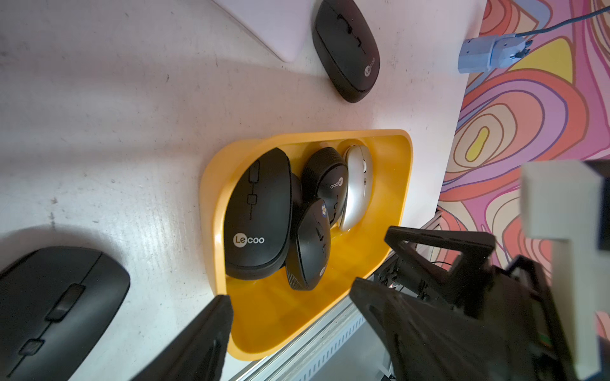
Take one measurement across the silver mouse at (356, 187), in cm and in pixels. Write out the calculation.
True size ≈ 10.3 cm
Edges: (353, 226), (360, 145)
Size in pixels = sqrt((360 - 353)^2 + (226 - 145)^2) = 81 px
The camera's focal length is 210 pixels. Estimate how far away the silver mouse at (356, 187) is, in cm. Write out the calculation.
Distance from the camera = focal length * true size / size in pixels = 210 * 10.3 / 81 = 26.7 cm
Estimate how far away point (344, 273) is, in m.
0.257
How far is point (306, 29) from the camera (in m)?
0.189
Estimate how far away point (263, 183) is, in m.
0.148
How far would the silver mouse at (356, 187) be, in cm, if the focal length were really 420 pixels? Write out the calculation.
Distance from the camera = focal length * true size / size in pixels = 420 * 10.3 / 81 = 53.4 cm
